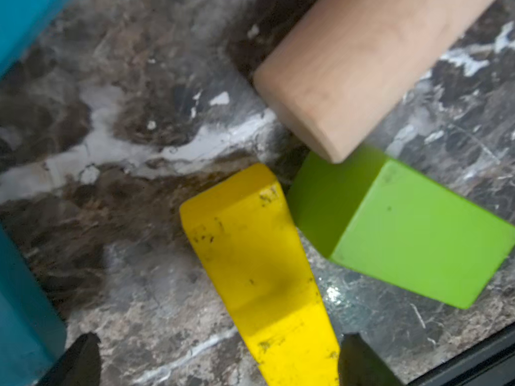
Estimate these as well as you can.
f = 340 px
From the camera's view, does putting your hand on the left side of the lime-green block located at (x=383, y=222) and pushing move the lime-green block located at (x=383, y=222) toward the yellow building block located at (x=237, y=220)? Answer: no
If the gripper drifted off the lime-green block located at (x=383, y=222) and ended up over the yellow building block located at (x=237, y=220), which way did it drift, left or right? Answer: left
